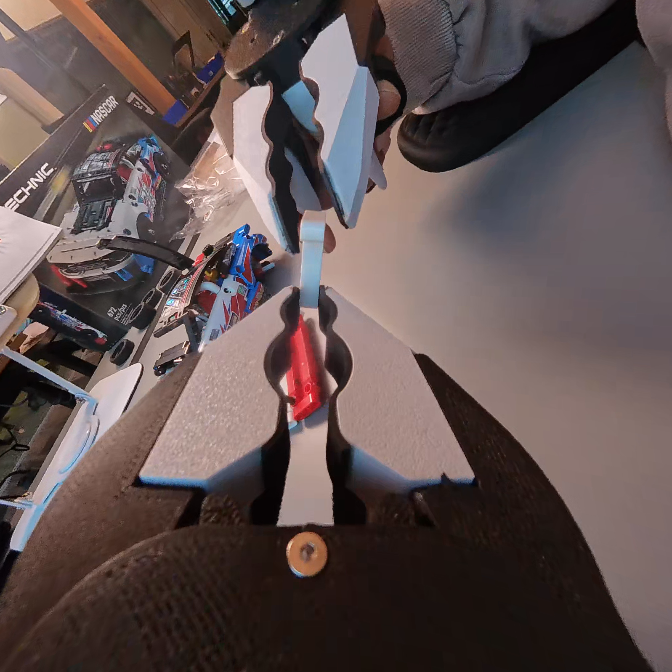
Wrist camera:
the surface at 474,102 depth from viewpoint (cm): 25.6
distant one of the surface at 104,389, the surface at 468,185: surface at 104,389
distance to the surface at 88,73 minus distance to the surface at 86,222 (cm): 275.8
